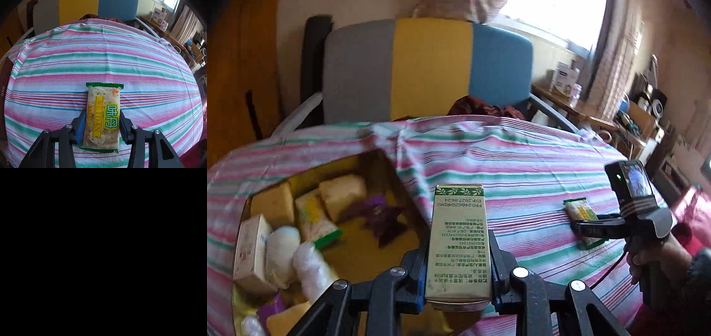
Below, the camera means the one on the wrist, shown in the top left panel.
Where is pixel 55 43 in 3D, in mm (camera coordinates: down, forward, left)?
(-146, 186, 145)

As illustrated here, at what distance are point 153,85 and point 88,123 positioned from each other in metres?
0.161

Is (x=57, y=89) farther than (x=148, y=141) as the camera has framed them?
Yes

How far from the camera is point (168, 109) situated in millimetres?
134

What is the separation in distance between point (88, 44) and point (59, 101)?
0.540 feet

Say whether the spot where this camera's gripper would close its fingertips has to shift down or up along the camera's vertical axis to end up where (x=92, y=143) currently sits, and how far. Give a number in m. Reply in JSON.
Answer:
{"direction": "down", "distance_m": 0.033}

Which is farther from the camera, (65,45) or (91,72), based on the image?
(65,45)

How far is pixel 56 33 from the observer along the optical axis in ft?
0.649

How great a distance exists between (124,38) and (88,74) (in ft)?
0.635

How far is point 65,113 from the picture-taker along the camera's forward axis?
0.116 meters

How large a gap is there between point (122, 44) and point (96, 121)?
217 millimetres

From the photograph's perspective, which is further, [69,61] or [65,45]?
[65,45]

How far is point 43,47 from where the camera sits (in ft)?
0.559

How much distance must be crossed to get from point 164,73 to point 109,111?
208 millimetres

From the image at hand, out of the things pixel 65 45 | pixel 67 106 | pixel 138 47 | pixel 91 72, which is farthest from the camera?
pixel 138 47

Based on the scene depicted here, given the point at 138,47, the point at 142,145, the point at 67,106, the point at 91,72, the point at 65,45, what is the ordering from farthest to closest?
1. the point at 138,47
2. the point at 65,45
3. the point at 91,72
4. the point at 67,106
5. the point at 142,145

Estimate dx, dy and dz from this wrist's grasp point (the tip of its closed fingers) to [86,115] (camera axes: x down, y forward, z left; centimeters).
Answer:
(-0.2, -2.5, 2.1)

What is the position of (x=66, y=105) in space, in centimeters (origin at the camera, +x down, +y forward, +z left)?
(2.5, 12.2, 5.8)

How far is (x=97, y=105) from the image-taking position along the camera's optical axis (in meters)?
0.109

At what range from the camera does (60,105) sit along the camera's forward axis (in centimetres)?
12.0

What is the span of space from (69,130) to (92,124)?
3.6 cm

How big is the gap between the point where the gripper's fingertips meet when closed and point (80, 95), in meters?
0.046

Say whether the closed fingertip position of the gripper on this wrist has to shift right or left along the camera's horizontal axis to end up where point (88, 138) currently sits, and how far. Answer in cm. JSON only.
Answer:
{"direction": "left", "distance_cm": 1.8}

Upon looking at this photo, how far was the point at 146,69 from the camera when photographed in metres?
0.176

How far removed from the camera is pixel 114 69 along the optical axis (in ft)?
0.534

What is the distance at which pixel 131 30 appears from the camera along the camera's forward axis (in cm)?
25.9

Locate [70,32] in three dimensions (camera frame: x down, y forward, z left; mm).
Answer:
(-192, 197, 105)
